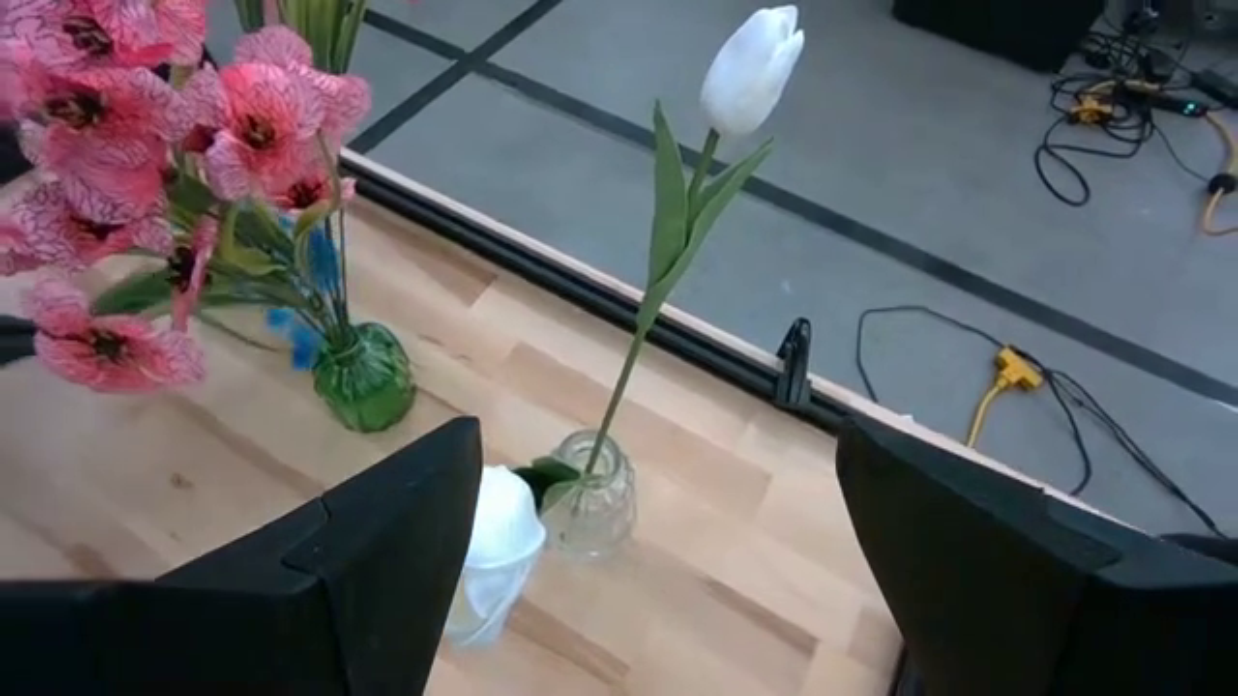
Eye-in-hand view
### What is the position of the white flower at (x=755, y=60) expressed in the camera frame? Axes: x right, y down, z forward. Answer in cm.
(4.8, -9.6, 21.4)

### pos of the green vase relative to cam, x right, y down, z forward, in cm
(-17.5, 2.3, 43.6)

